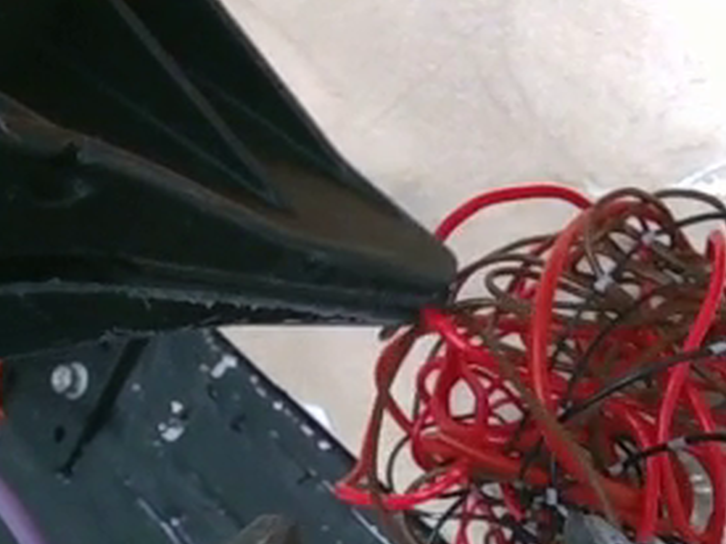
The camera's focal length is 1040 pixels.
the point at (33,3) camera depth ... 15.7 centimeters
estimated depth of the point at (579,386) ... 21.2 centimeters
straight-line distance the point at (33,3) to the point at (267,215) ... 4.4 centimeters
